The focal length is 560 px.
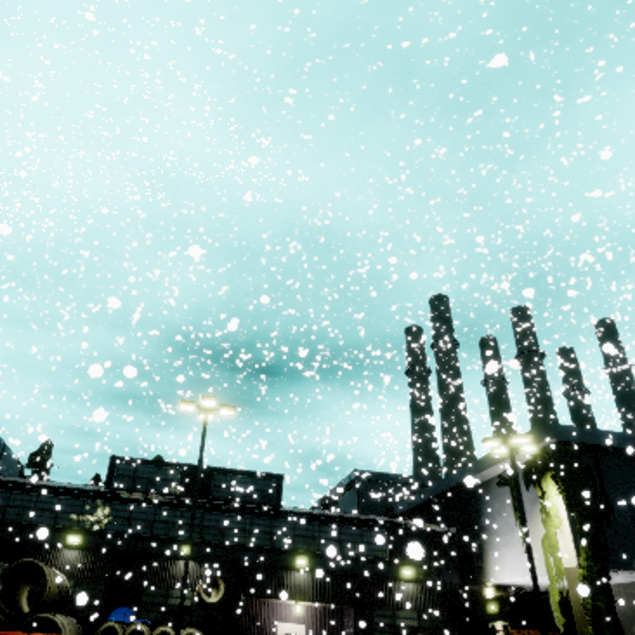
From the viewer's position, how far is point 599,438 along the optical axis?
2788 cm

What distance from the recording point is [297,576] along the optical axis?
3143 centimetres

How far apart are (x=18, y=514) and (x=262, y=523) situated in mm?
13107

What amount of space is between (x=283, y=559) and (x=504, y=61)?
31.2 m

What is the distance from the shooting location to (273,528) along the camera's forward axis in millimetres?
32338

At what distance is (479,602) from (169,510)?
703 inches

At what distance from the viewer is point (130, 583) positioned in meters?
29.2

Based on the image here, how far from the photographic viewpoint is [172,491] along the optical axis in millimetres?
34620

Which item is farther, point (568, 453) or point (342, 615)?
point (342, 615)

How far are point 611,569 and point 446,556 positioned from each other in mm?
9904

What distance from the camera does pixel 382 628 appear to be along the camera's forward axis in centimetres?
3155

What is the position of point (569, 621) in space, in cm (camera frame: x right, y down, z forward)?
(1286, 1563, 3267)

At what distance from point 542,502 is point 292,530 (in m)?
13.1

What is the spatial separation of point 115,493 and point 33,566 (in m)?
7.08

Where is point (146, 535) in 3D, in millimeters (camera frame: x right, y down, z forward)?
(-9361, 11477, 30406)

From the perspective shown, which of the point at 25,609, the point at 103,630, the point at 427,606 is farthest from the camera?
the point at 427,606

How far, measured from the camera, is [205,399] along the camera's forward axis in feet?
77.6

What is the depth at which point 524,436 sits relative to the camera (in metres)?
26.6

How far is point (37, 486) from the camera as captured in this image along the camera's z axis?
2983cm

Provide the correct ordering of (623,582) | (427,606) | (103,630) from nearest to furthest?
(103,630)
(623,582)
(427,606)

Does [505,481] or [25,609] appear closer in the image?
[25,609]

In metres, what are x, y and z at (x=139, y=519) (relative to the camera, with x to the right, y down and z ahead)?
(-9.87, 10.81, 30.72)

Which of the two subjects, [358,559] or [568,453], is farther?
[358,559]
